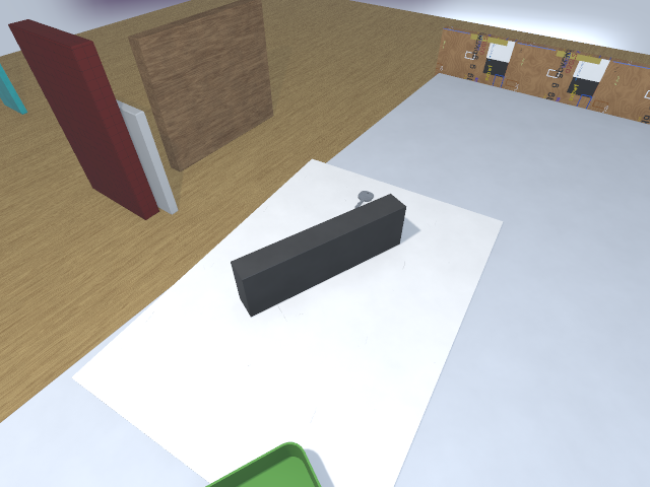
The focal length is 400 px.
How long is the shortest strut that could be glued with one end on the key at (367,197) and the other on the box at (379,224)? About 7 cm
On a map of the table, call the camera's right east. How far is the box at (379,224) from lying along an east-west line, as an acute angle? About 32°
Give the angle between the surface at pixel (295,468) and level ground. About 0°
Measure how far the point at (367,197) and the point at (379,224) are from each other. About 15 cm
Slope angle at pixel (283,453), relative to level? About 89°
